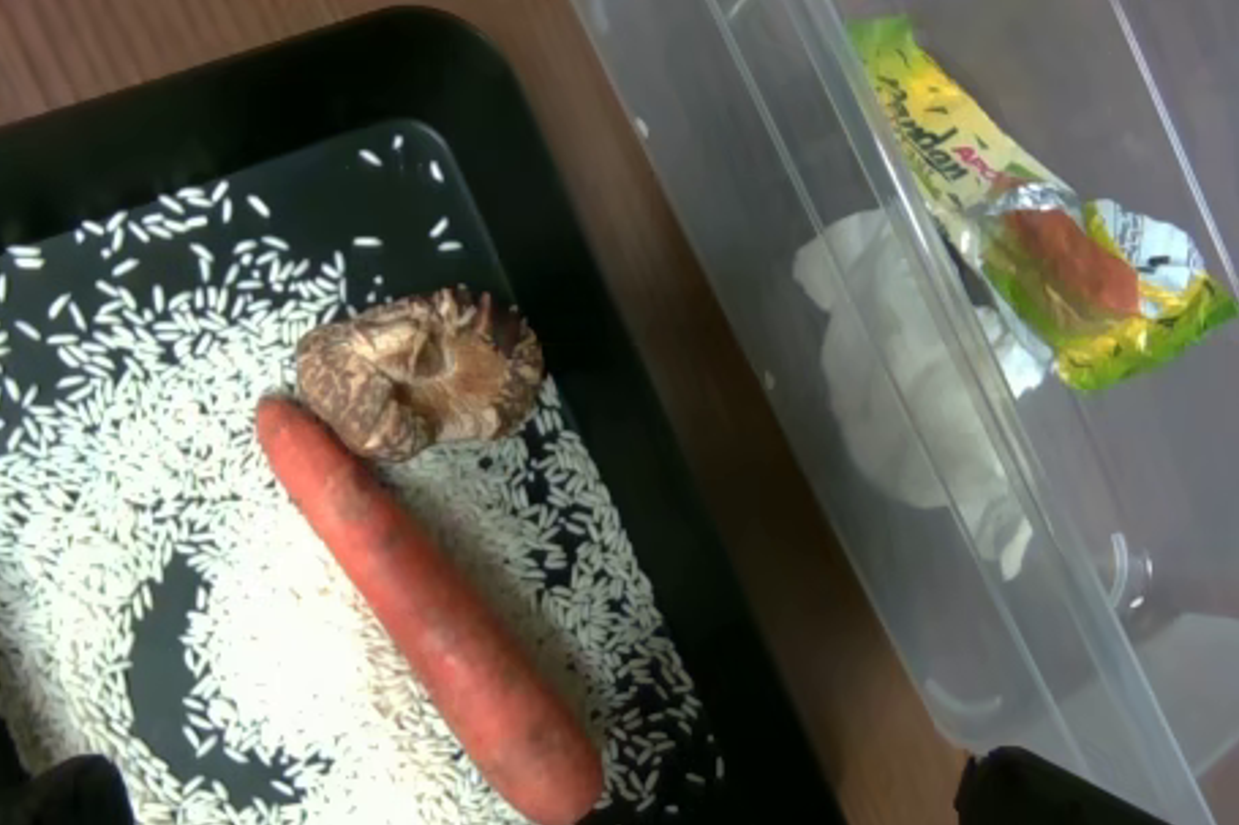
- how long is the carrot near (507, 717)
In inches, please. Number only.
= 5.3
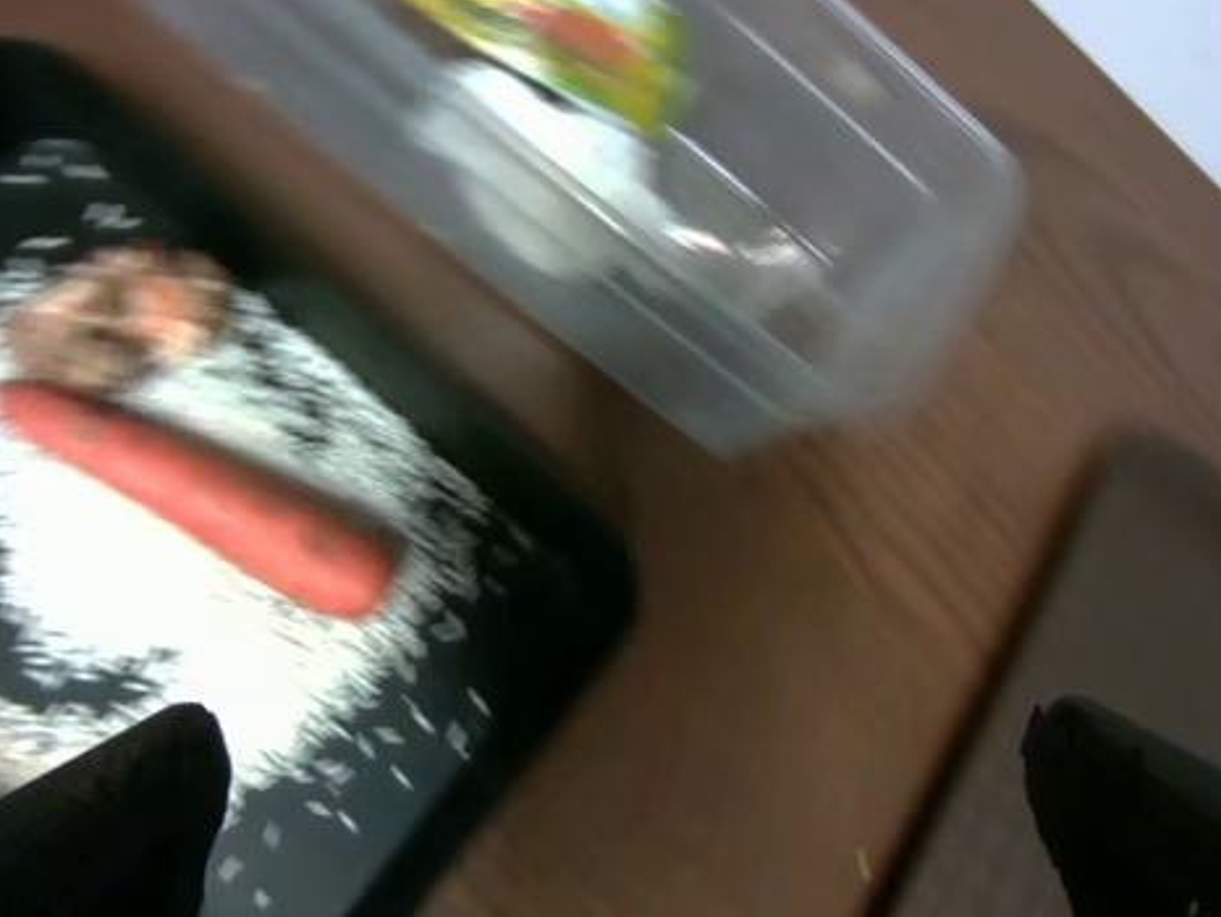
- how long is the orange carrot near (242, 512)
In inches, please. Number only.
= 5.0
